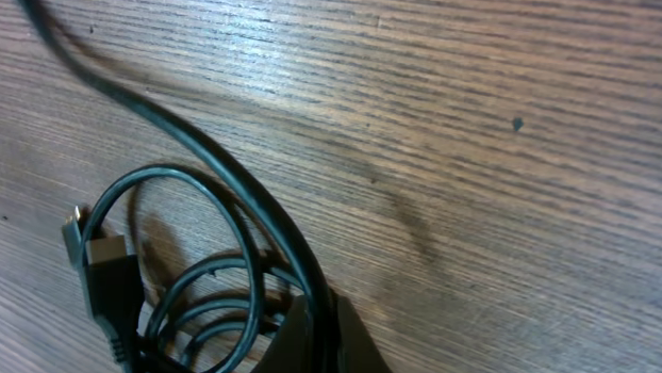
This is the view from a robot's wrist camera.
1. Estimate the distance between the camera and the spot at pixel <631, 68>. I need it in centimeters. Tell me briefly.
8.5 cm, roughly.
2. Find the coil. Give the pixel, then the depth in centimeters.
<191, 305>, 14.9 cm
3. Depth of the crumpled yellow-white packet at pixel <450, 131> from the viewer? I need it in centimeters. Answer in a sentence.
I can't spot any crumpled yellow-white packet.
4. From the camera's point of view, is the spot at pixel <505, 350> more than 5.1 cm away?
Yes.
